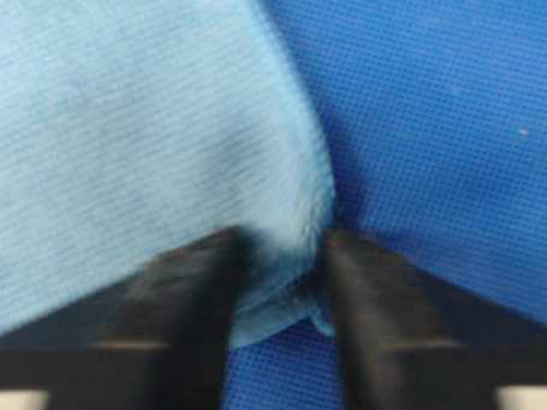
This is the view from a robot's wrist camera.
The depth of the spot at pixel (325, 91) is 0.168m.
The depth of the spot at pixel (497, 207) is 0.160m.
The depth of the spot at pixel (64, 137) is 0.174m.
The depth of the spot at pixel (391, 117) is 0.161m.
